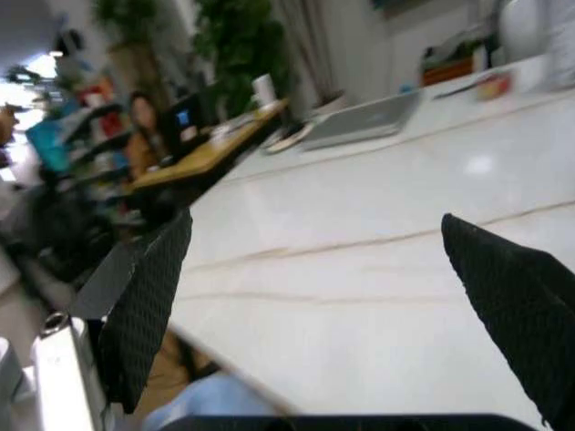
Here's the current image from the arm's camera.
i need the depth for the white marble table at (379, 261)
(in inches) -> 15.7 in
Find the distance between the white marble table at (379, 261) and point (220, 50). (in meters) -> 2.780 m
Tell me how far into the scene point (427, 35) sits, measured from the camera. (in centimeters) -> 222.4 cm
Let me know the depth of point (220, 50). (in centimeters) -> 277.9 cm
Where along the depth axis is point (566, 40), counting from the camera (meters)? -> 0.479 m
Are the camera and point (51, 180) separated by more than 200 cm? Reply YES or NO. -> YES
